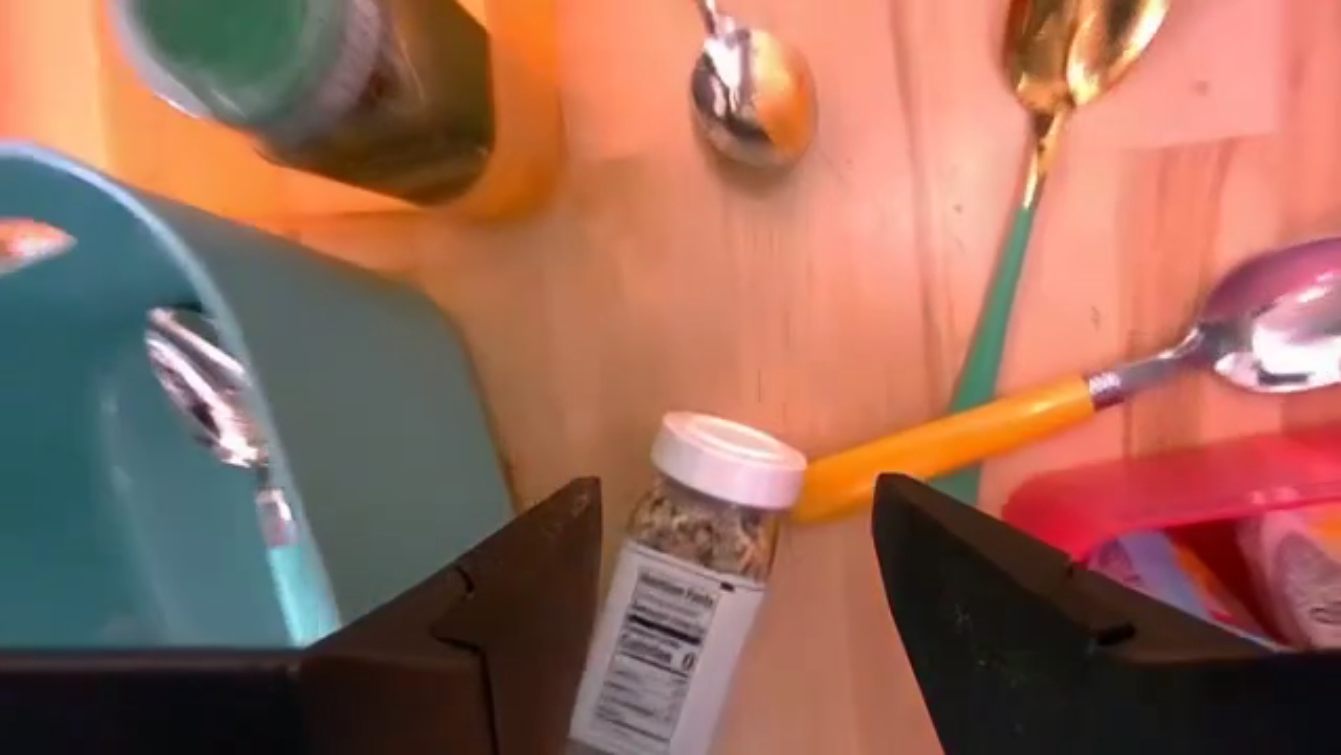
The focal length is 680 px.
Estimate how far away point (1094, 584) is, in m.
0.069
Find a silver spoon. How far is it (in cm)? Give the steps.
Position in the image: (751, 82)
Edge pixels: (692, 83), (811, 83)
Apparent size = 811 − 692 = 119 px
Real size ≈ 3.4 cm
Depth = focal length × real size / apparent size = 680 × 3.4 / 119 = 19.4 cm
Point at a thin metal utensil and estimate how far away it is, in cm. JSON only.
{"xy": [1264, 336], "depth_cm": 18.6}
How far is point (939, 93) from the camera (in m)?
0.200
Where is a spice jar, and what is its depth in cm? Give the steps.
Position in the image: (700, 537)
Edge pixels: (614, 573), (752, 618)
Apparent size = √((752 − 614)² + (618 − 573)²) = 145 px
Real size ≈ 4.0 cm
Depth = focal length × real size / apparent size = 680 × 4.0 / 145 = 18.8 cm
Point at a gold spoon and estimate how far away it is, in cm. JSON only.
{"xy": [1078, 40], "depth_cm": 18.3}
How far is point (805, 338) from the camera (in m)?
0.214
